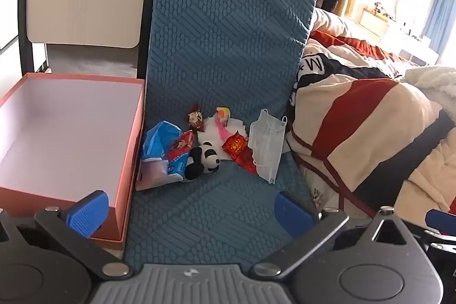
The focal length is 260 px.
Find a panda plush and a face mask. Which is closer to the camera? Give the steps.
Panda plush: pixel (202, 160), depth ≈ 50.7 cm
Face mask: pixel (267, 131), depth ≈ 61.1 cm
Compare the depths: 50.7 < 61.1
Answer: panda plush
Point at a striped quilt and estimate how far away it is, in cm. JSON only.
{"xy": [366, 131], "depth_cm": 40.5}
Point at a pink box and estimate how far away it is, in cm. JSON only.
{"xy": [60, 138], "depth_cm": 53.7}
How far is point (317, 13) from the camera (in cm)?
67.2
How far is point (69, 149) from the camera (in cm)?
51.9
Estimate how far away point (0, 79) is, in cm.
65.2
